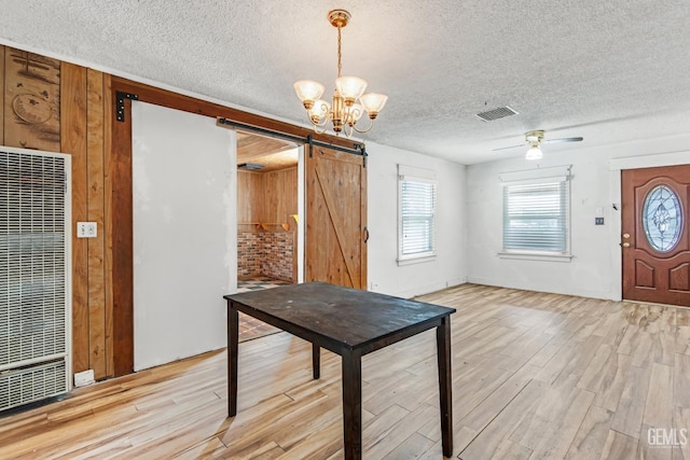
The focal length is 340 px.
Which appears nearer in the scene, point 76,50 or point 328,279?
point 76,50

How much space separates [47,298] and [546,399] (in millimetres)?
3435

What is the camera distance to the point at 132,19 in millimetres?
2029

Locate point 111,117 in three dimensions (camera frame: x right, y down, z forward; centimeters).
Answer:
(-185, -89, 270)

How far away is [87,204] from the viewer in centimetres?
258

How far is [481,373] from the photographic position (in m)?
2.81

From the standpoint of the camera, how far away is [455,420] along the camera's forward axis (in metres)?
2.14

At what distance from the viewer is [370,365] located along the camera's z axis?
2.97 metres

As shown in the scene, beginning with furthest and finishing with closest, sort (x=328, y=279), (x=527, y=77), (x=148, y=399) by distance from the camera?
(x=328, y=279), (x=527, y=77), (x=148, y=399)

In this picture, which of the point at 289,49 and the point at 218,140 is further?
the point at 218,140

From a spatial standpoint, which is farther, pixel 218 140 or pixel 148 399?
pixel 218 140

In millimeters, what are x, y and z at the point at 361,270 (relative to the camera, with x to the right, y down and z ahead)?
(237, 581, 4824)

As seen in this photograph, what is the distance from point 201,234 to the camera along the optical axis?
320 centimetres

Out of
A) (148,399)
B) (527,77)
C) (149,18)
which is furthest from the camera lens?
(527,77)

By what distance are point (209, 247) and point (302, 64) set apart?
1.86 m

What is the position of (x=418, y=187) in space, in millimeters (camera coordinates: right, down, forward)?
(1283, -731, 5914)

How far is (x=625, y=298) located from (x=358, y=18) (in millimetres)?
5809

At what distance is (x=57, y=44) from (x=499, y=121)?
416 centimetres

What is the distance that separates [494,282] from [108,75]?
21.5ft

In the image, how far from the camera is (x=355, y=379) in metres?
1.38

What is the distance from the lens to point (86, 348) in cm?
257

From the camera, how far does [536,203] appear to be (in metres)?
6.06

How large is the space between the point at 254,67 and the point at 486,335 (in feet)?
11.4
